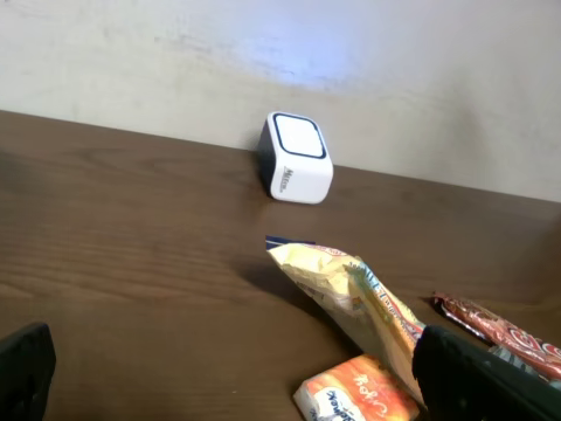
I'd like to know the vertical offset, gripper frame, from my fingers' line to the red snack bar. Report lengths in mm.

A correction of 218 millimeters down.

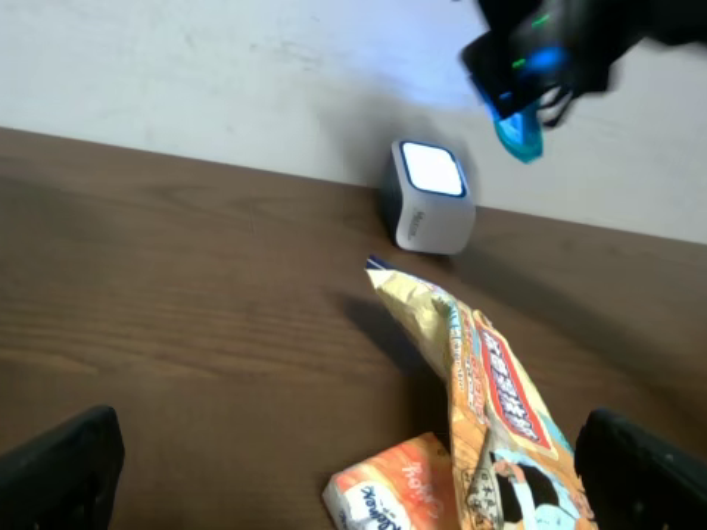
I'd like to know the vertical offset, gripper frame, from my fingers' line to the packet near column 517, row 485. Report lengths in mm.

A correction of 120 millimeters down.

